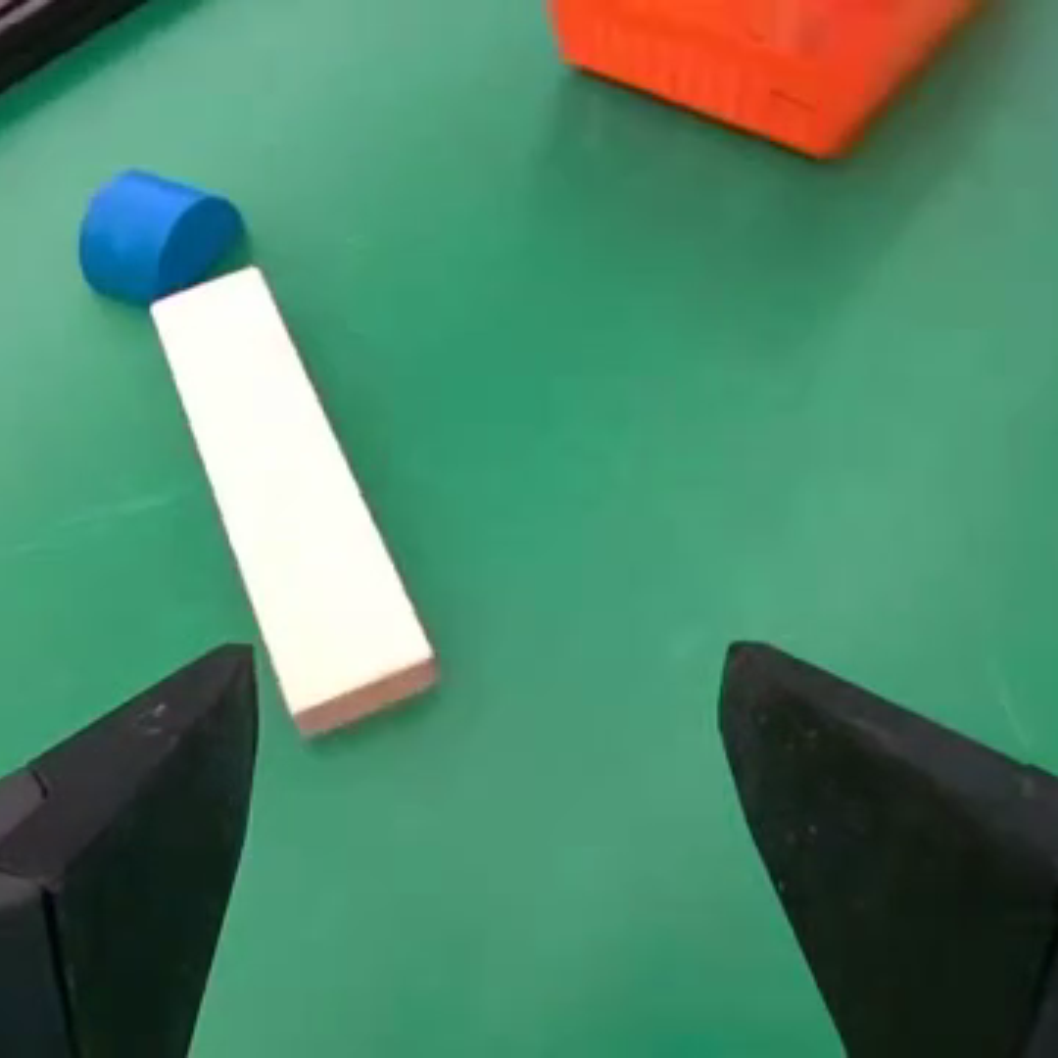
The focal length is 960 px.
Seen from the camera, the cream bar lies at a depth of 21 cm.
To fit around the blue cylinder, the fingers should spread 4 cm.
The blue cylinder appears at a camera distance of 25 cm.
The Euclidean distance from the cream bar at x=292, y=498 to the blue cylinder at x=157, y=233 measures 9 cm.
